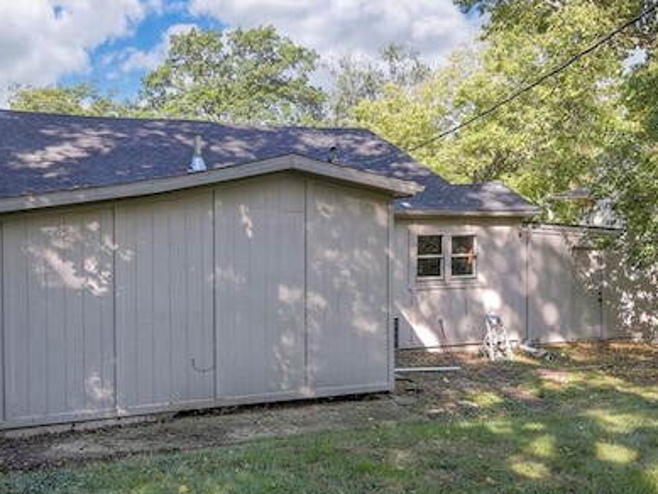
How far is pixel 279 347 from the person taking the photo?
689 cm

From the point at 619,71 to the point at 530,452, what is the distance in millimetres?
11365

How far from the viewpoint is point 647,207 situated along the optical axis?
33.2 ft

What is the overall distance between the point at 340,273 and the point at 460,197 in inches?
168

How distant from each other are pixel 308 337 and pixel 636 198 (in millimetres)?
6469

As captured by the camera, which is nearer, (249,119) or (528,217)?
(528,217)

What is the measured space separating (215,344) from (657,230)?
7.25 metres

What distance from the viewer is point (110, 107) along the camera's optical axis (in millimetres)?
37635

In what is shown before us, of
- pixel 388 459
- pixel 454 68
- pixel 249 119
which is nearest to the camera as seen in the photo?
pixel 388 459

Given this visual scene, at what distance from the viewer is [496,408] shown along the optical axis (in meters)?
6.77

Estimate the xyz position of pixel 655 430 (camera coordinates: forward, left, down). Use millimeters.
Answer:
(5131, -2629, 1475)

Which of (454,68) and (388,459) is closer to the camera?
(388,459)

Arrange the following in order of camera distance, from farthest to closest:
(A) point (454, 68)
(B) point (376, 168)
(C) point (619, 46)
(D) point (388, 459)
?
(A) point (454, 68)
(C) point (619, 46)
(B) point (376, 168)
(D) point (388, 459)

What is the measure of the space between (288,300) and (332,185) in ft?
4.57

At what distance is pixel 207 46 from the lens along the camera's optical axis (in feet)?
117

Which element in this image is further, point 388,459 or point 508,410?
point 508,410

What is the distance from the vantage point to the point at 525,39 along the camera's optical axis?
15826mm

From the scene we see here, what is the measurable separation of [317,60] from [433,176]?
2743cm

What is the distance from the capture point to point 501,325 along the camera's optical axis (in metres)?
10.4

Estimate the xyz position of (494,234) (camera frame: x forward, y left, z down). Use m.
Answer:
(10.72, -2.83, -0.22)

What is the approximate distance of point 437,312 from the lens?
10.4 meters

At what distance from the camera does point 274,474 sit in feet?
14.1

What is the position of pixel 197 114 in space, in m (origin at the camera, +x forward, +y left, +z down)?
(34.24, 7.35, -7.40)
